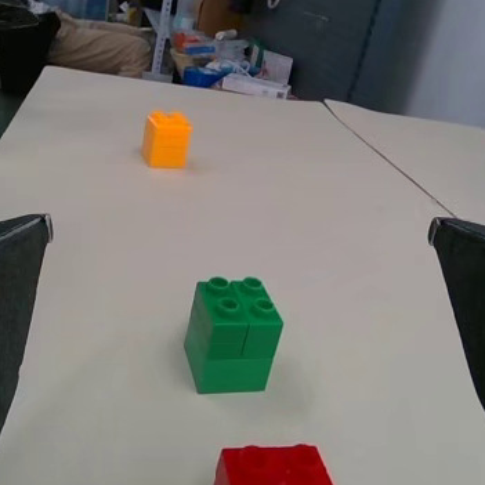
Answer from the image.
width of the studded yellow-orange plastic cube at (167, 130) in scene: 4 centimeters
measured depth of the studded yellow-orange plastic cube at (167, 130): 44 centimeters
